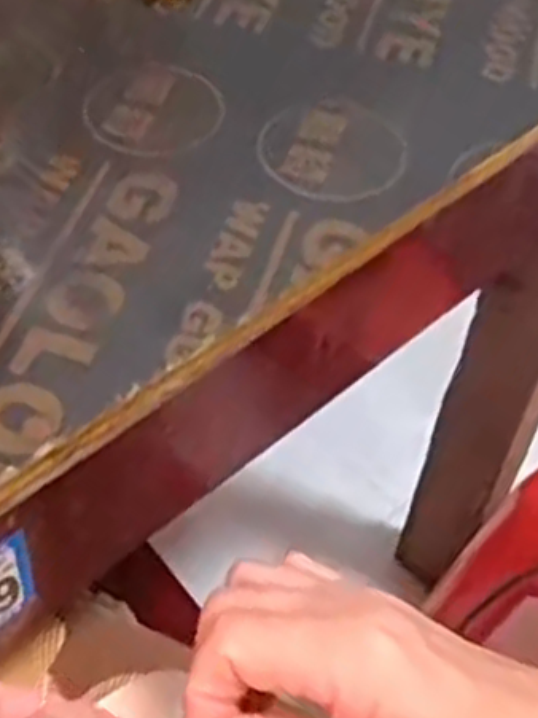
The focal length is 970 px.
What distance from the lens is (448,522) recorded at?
1.154 meters

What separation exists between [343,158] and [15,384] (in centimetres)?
17.2

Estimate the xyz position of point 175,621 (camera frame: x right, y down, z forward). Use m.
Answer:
(-0.094, 0.259, 0.998)

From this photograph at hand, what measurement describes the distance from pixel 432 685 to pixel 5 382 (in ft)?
0.546

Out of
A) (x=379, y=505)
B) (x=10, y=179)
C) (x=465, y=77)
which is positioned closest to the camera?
(x=10, y=179)

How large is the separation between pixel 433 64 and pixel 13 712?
32.8cm

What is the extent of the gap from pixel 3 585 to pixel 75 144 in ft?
0.592

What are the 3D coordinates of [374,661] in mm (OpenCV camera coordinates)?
(30, 88, 299)

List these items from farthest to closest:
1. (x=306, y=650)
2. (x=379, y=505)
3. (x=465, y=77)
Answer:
(x=379, y=505), (x=465, y=77), (x=306, y=650)

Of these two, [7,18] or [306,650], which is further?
[7,18]

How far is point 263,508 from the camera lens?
49.59 inches

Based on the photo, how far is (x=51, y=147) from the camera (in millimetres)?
404

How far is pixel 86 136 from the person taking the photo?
409mm

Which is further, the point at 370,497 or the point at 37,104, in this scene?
the point at 370,497

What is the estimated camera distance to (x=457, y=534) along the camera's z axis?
115.6 centimetres

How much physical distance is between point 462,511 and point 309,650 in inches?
34.32

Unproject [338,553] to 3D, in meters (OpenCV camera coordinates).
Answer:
(0.084, 0.238, 1.251)

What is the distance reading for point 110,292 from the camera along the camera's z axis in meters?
0.359

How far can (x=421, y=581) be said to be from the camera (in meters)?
1.226

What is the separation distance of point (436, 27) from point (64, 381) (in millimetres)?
269

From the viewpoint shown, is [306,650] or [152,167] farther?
[152,167]

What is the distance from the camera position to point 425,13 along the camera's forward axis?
482 millimetres

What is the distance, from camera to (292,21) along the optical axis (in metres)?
0.463
